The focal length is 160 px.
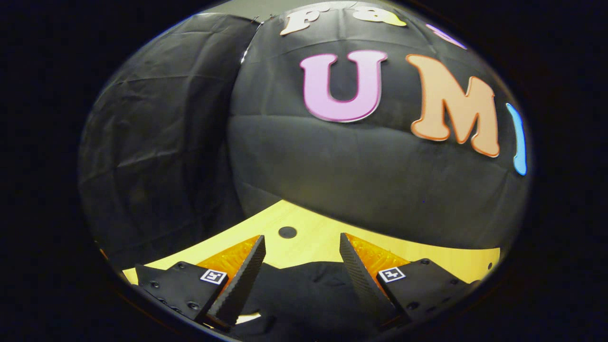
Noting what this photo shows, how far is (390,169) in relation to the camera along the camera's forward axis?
36.4cm

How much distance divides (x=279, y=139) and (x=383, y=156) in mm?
323

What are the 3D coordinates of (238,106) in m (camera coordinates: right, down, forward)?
(-0.247, -0.367, 0.527)

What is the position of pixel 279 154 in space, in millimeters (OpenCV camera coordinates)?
(-69, -122, 514)

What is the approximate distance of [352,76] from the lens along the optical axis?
308 mm

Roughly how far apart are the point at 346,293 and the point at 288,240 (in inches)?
8.58

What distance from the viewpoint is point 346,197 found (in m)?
0.456

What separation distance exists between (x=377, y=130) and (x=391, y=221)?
295mm

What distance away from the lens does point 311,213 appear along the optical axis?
514mm

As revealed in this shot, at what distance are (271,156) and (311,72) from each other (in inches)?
13.57

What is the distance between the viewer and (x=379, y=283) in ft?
0.208

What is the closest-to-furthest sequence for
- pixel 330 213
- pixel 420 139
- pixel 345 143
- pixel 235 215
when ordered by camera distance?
pixel 420 139 → pixel 345 143 → pixel 330 213 → pixel 235 215

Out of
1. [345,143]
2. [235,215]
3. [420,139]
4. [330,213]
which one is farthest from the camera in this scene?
[235,215]

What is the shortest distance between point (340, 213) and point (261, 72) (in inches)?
24.15

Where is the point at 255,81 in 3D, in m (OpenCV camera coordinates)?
(-0.159, -0.425, 0.429)

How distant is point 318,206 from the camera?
0.522 m

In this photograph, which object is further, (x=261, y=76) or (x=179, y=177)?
(x=179, y=177)

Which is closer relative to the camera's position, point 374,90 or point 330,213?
point 374,90

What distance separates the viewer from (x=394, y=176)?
36.2 centimetres

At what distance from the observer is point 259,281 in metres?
0.257

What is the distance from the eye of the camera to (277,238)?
1.280ft

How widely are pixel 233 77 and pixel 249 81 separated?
0.151 m

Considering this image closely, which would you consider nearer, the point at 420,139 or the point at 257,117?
the point at 420,139
